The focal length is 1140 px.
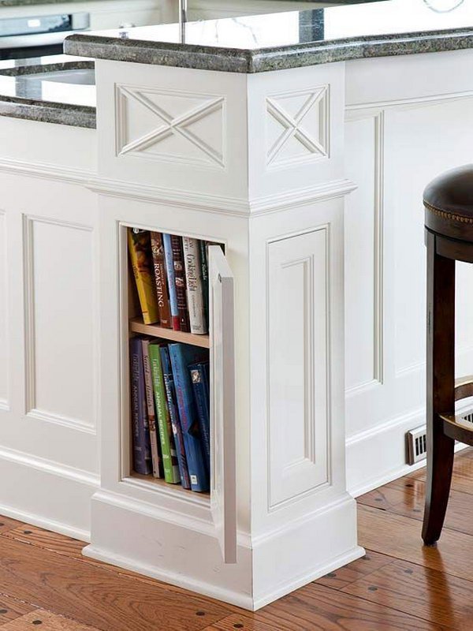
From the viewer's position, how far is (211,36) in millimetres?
2137

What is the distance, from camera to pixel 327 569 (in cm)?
228

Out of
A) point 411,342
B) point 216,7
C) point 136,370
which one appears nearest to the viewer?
point 136,370

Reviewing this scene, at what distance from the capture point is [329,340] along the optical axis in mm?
2234

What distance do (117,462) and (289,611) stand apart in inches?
18.6

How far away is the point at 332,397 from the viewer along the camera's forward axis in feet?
7.42

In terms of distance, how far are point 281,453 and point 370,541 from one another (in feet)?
1.20

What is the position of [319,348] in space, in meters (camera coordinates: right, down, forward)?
(0.16, 0.06, 2.22)

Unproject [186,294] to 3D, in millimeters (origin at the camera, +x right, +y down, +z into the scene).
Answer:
(-97, -40, 2205)

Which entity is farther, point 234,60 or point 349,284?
point 349,284

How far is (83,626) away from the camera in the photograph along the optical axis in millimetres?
2084

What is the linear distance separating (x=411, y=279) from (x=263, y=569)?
863mm

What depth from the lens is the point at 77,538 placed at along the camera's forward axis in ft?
8.06

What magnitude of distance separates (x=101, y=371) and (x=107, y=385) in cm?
3

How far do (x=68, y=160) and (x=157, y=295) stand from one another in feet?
1.10

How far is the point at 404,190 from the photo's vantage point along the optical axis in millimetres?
2625

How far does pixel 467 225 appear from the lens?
6.84 feet

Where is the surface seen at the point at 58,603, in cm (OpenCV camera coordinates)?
(-34, 55, 217)

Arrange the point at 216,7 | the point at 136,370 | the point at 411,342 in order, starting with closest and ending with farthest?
the point at 136,370 < the point at 411,342 < the point at 216,7

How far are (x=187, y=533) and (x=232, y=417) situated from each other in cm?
43

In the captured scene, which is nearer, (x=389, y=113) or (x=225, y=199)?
(x=225, y=199)

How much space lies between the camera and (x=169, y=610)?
214 cm
